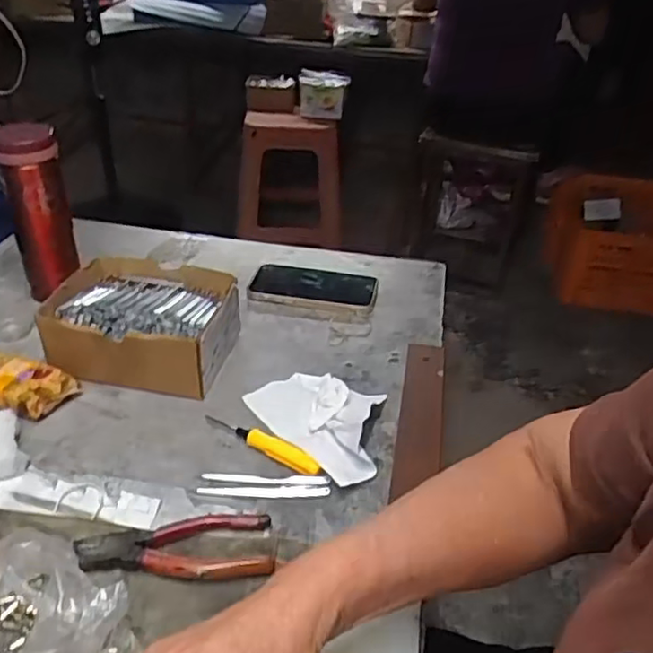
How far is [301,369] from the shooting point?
62.7cm

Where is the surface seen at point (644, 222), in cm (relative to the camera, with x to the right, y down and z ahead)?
(83.7, -27.5, 167.8)

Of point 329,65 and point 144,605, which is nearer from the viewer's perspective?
point 144,605

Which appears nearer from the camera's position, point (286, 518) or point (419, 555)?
point (419, 555)

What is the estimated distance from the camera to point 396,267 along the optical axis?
78.2 centimetres

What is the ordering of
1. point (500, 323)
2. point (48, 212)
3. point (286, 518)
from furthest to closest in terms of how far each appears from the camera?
point (500, 323) > point (48, 212) > point (286, 518)

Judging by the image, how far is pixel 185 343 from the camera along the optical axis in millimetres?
555

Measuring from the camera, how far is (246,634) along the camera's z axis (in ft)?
0.91

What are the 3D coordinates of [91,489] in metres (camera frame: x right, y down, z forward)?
(-0.183, 0.127, 0.497)

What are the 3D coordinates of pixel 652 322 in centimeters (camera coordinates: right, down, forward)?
(88.5, -1.1, 173.0)

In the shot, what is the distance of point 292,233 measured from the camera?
6.574 feet

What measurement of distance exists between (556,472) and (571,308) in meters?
1.41

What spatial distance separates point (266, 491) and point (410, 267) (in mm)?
384

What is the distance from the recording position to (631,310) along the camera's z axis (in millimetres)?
1695

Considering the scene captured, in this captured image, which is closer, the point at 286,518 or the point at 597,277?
the point at 286,518

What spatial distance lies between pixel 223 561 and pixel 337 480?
0.356 feet

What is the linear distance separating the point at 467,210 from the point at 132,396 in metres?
1.67

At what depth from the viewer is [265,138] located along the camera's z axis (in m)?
1.77

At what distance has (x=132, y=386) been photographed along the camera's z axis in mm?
597

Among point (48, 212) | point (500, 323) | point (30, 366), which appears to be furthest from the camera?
point (500, 323)

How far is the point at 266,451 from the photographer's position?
531mm

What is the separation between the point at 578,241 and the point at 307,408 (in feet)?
4.46

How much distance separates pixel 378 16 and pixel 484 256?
2.435ft
